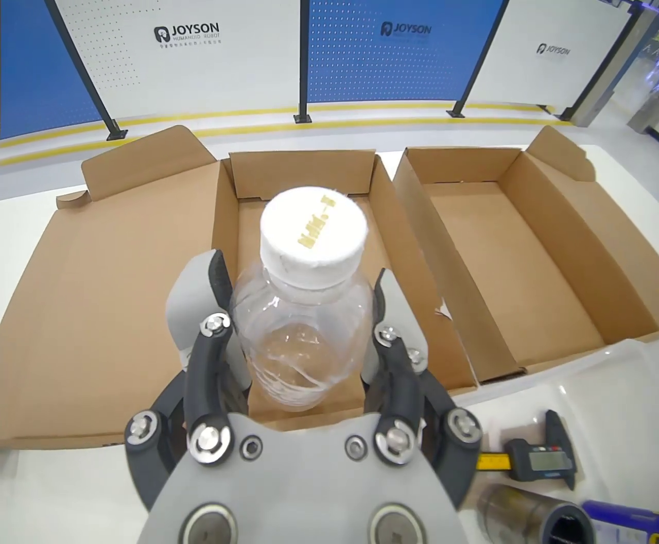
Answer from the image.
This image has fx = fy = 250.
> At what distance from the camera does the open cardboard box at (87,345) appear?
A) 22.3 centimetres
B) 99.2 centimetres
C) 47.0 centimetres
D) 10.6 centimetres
A
